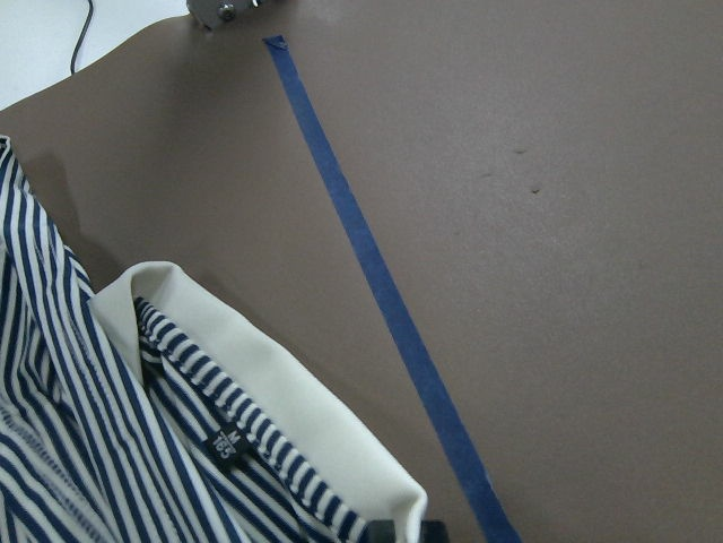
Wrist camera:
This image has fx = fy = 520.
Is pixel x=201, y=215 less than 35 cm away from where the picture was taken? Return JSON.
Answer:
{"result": true}
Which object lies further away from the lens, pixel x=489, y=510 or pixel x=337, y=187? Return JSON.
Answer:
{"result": "pixel x=337, y=187"}
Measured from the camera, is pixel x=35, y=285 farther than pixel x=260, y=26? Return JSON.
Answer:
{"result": false}
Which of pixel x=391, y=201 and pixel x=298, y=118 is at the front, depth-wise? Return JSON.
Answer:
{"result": "pixel x=391, y=201"}
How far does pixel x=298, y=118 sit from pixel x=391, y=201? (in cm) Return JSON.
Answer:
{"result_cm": 7.4}
